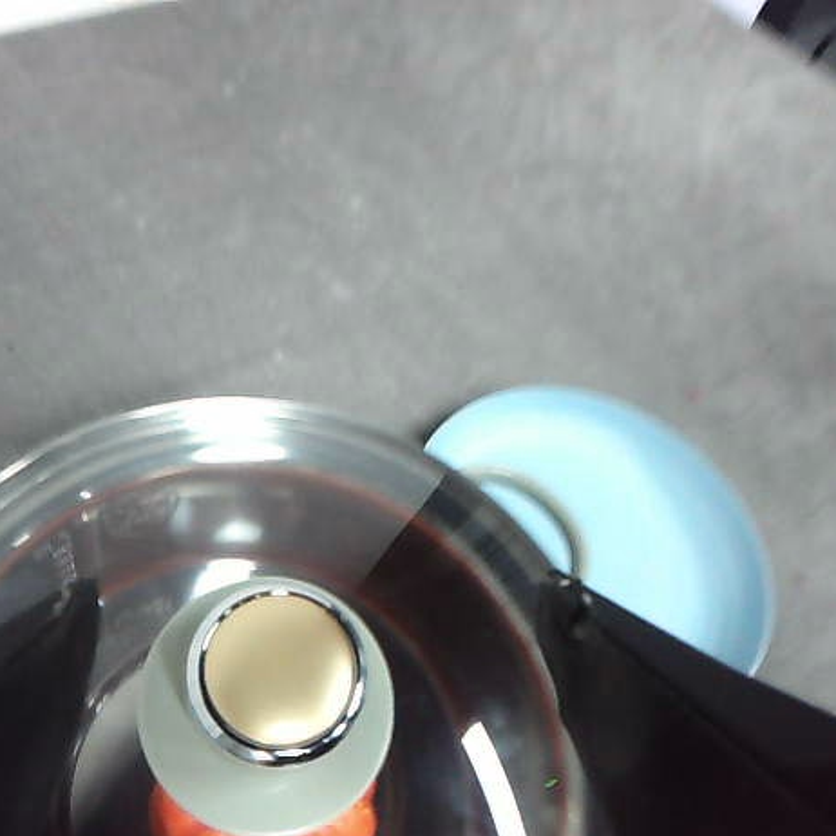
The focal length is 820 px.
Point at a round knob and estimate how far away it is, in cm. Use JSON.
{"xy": [275, 675], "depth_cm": 20.6}
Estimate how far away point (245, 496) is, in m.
0.321
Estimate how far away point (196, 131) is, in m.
0.614
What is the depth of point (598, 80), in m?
0.740
